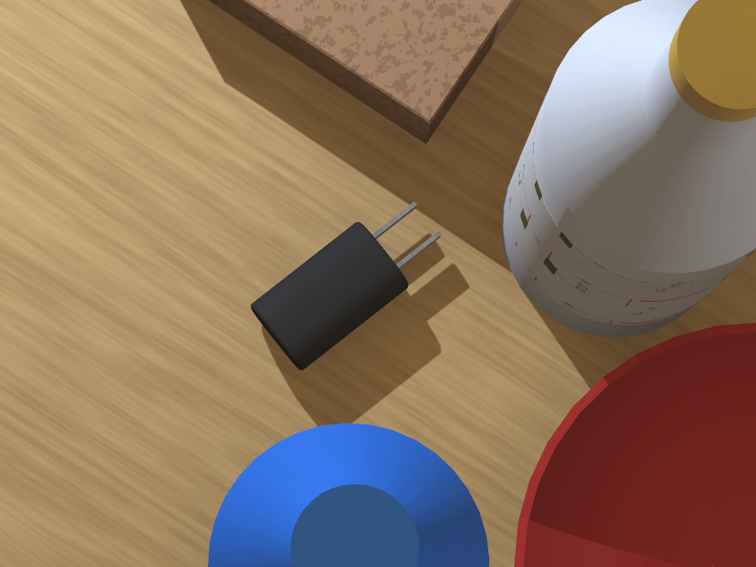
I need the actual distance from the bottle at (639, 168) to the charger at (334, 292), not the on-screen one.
215 mm.
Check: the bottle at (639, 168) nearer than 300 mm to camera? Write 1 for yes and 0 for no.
0
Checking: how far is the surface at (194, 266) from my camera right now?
1012 mm.
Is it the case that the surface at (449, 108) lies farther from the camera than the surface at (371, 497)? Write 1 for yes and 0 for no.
1
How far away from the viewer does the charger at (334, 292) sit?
989 mm.
